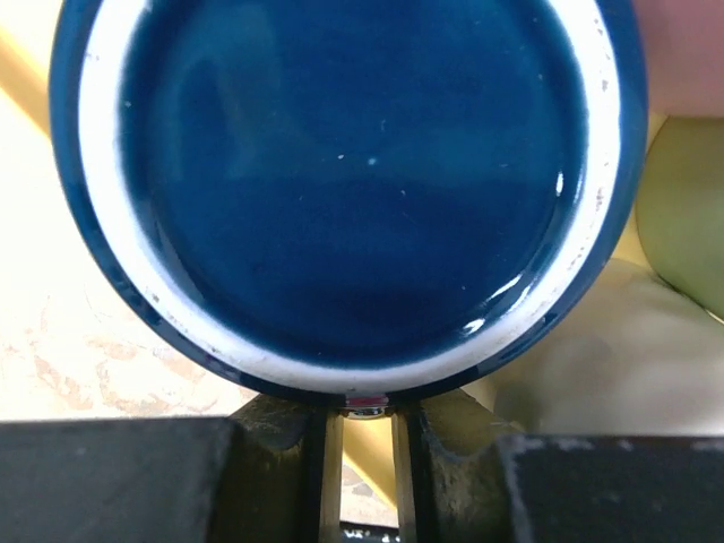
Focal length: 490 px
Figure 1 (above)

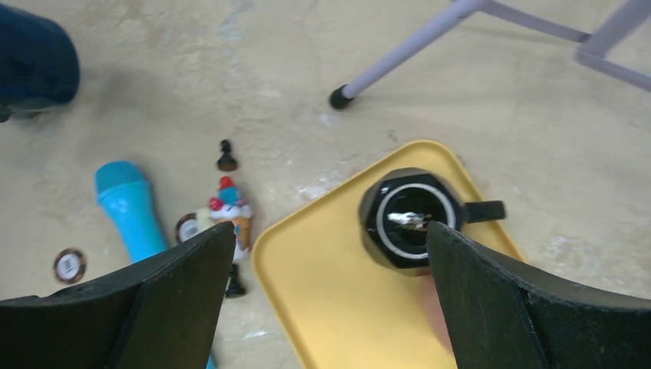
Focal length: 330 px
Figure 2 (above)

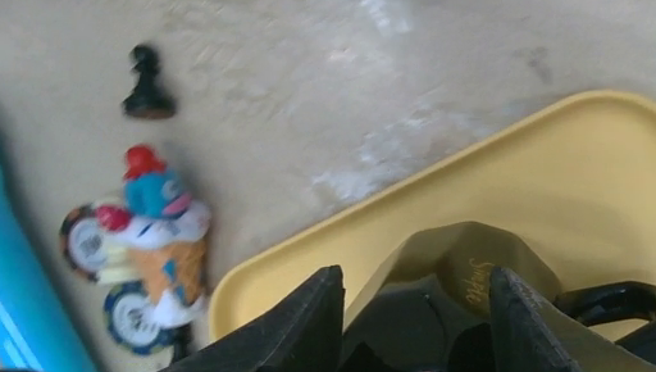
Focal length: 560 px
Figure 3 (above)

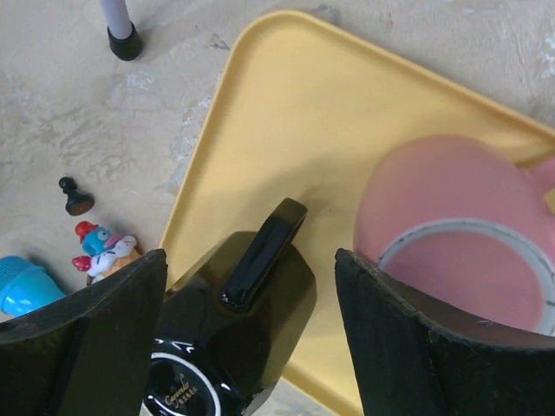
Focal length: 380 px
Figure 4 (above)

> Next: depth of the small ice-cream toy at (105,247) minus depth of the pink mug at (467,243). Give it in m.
The gap is 0.151 m.
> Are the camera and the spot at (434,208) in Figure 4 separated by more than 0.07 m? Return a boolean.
True
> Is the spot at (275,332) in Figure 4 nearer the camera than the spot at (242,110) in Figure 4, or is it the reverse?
Pretty sure it's the spot at (275,332) in Figure 4.
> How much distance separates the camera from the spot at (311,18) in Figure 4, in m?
Looks like 0.201 m.
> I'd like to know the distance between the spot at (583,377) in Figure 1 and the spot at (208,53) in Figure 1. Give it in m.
It's about 0.097 m.
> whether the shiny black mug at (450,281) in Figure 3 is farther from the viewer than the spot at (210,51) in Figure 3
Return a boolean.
False
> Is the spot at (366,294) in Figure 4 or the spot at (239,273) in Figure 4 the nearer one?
The spot at (366,294) in Figure 4 is in front.
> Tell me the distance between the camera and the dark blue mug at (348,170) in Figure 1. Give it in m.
0.078 m from the camera.
